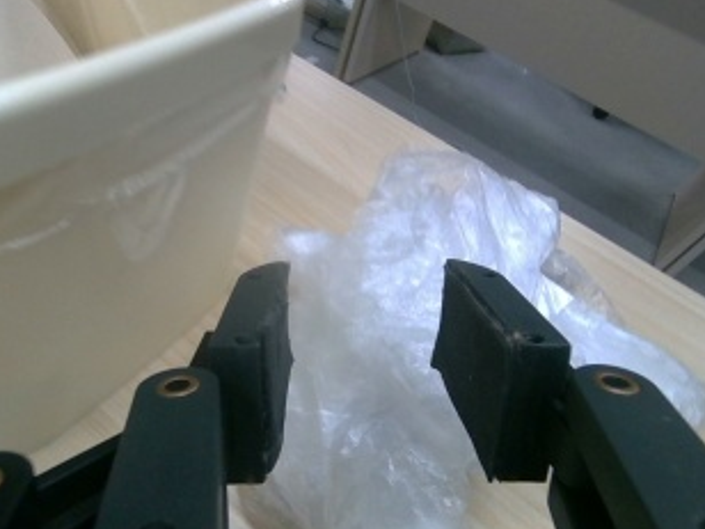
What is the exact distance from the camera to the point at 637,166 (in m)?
1.795

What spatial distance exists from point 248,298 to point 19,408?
0.119 m

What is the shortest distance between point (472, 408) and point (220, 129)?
108 mm

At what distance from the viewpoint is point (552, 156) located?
1.679 m

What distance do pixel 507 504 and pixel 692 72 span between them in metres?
1.320

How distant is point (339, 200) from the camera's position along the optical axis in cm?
32.5

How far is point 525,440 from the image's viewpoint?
7.7 cm

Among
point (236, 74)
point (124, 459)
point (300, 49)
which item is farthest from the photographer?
point (300, 49)

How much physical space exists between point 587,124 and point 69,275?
2.080 meters

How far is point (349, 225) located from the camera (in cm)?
31.0

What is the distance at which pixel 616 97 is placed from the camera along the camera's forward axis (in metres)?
1.300

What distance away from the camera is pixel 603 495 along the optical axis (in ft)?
0.190

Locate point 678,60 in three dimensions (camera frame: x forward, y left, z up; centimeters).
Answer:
(119.0, -74.8, 47.0)

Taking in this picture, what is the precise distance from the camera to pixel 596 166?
5.636 ft

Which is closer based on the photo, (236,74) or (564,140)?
(236,74)

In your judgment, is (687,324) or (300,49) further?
(300,49)

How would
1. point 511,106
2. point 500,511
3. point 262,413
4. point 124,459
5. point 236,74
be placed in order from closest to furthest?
point 124,459 < point 262,413 < point 236,74 < point 500,511 < point 511,106

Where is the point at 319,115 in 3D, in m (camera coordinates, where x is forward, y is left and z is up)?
(0.384, 0.026, 0.115)

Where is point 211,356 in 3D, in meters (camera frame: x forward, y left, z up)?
(0.072, 0.021, -0.013)

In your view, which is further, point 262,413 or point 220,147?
point 220,147

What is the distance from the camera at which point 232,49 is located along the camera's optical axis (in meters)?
0.130

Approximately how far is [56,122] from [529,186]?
1560 millimetres

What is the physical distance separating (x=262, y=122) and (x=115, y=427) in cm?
13.3
